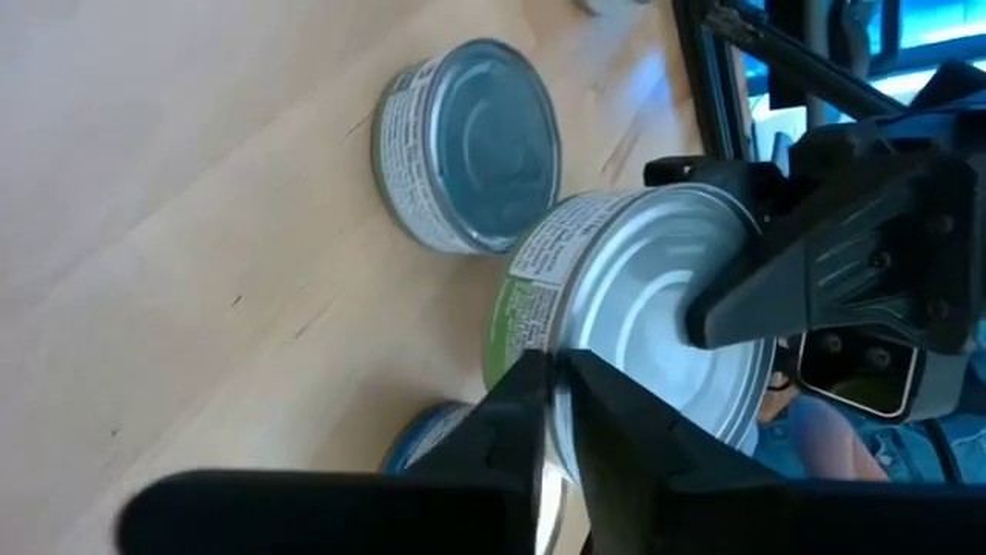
1. How far does the hand need to go straight ahead to be even with the silver-lidded tuna can at (467, 139)?
9.6 centimetres more.
2. Tell me whether the silver-lidded tuna can at (467, 139) is above or below the gripper axis in the wrist view, and how far.
The silver-lidded tuna can at (467, 139) is 4.2 centimetres up.
3. Does aligning the hand with the silver-lidded tuna can at (467, 139) involve moving right? Yes or no?
no
